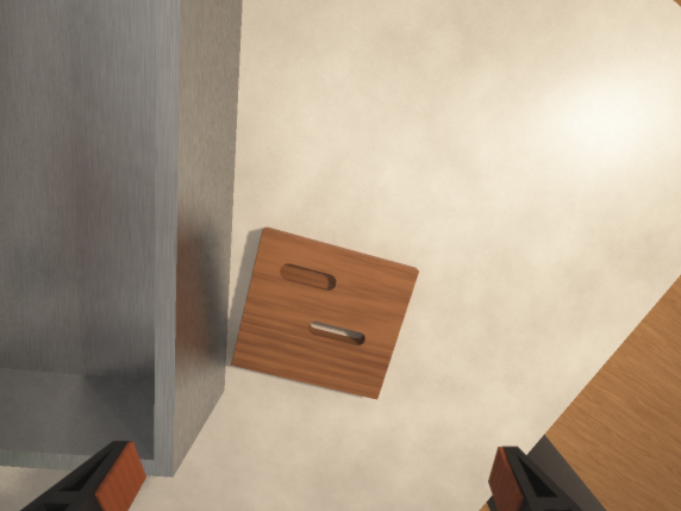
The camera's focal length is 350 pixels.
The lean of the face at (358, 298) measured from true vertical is 90°.
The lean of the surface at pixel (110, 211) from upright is 90°.
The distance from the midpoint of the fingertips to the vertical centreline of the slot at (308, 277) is 3.0 cm.
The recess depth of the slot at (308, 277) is 0.5 cm.
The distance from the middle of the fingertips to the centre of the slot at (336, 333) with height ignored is 1.0 cm.
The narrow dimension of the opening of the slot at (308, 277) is 1.1 cm.
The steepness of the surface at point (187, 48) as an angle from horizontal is 90°.
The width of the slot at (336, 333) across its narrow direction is 0.9 cm.
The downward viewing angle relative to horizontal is 79°.
